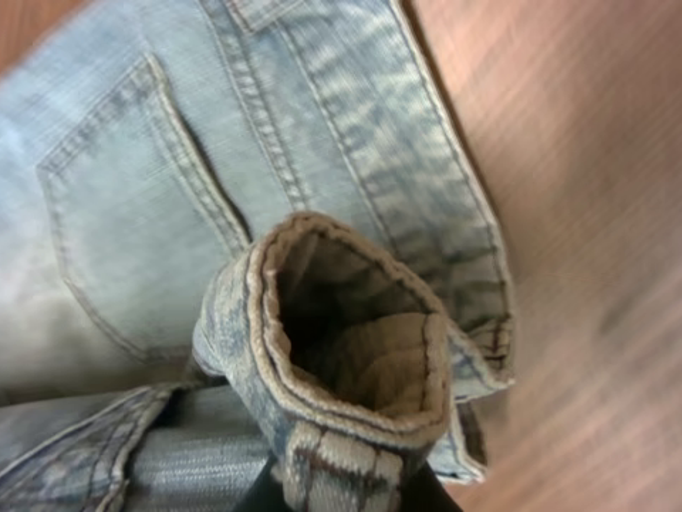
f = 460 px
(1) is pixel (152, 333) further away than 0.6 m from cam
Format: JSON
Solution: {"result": false}
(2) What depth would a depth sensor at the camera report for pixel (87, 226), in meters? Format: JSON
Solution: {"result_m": 0.244}
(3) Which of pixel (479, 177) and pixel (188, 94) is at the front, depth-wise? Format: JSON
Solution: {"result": "pixel (479, 177)"}
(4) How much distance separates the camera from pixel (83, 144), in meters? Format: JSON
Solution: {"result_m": 0.228}
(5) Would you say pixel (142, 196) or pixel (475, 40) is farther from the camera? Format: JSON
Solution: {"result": "pixel (142, 196)"}
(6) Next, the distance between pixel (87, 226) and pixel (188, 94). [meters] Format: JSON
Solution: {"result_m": 0.099}
